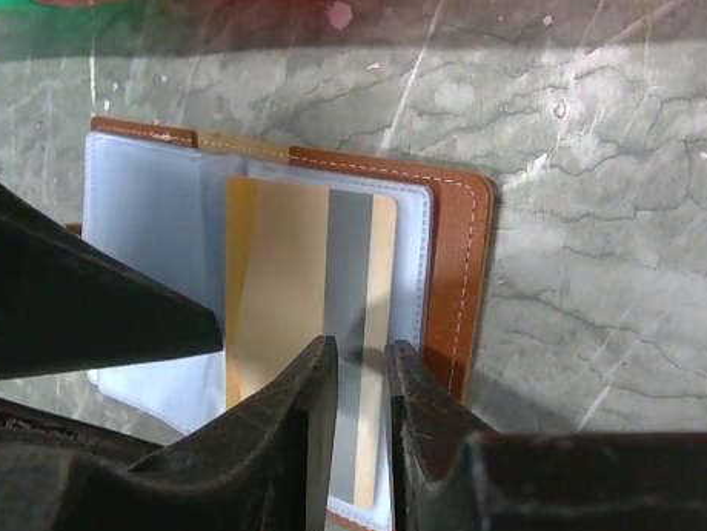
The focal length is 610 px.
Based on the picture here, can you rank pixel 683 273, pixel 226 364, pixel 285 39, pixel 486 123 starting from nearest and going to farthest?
pixel 683 273
pixel 486 123
pixel 285 39
pixel 226 364

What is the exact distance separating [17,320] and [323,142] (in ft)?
0.341

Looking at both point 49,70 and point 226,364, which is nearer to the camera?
point 226,364

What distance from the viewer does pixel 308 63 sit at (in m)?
0.163

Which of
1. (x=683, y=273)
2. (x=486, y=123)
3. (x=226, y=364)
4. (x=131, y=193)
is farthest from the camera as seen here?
(x=131, y=193)

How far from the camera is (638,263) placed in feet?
0.384

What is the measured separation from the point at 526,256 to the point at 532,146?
2.4 centimetres

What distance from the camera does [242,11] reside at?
0.176 meters

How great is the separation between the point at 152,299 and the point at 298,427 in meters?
0.100

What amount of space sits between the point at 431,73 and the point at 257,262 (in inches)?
2.86

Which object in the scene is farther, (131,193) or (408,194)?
(131,193)

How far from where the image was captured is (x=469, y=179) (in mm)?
137

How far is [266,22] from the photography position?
170 millimetres

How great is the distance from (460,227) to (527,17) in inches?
1.82

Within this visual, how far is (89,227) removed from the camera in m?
0.227

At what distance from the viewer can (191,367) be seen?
0.653 ft

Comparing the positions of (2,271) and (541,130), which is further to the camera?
(2,271)

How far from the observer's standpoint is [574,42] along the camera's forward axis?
0.391ft

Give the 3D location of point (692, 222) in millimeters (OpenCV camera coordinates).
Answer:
(64, -8, 110)

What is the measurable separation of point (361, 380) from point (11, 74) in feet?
0.704

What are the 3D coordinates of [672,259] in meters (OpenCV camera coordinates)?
(0.062, -0.001, 0.113)

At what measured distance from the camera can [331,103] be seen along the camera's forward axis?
0.160m

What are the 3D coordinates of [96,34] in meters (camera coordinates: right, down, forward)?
(-0.093, -0.083, 0.223)
